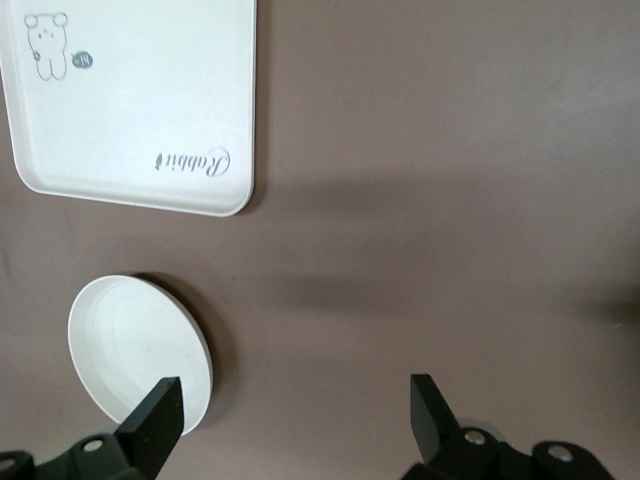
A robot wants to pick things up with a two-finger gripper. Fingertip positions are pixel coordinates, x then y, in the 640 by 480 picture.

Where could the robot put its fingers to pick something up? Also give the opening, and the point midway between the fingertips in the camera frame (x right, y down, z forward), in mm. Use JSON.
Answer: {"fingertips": [[150, 255], [152, 326]], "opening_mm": 84, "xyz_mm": [-187, 55, 421]}

